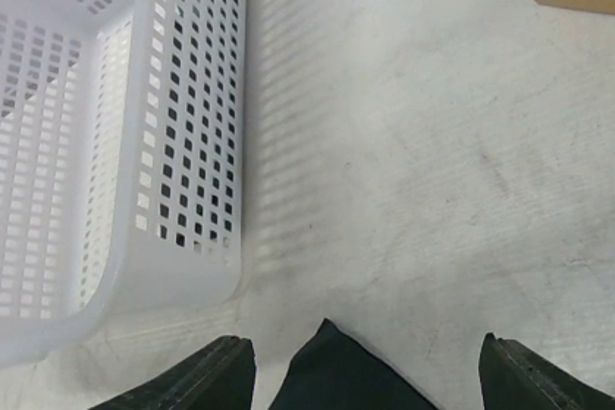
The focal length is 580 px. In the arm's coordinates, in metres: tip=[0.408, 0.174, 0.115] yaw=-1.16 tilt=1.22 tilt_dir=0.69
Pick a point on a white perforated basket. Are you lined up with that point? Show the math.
White perforated basket: at (81, 168)
Going straight down, the gripper lands at: (522, 371)
Gap right in the picture ~ -0.361 m
Gap up in the picture ~ 0.182 m
Picture right, in the arm's axes = (cos(yaw), sin(yaw)) = (cos(-1.16), sin(-1.16)) = (0.399, -0.917)
Picture up, in the arm's axes = (-sin(yaw), cos(yaw)) = (0.917, 0.399)
Move = gap right * picture right + gap up * picture up = -0.361 * (0.399, -0.917) + 0.182 * (0.917, 0.399) = (0.023, 0.404) m
New position = tip + move = (0.408, 0.174) + (0.023, 0.404) = (0.431, 0.578) m
Length of the move = sqrt(0.023**2 + 0.404**2) = 0.405 m
Lined up (within 0.02 m)? 0.405 >= 0.02, so no
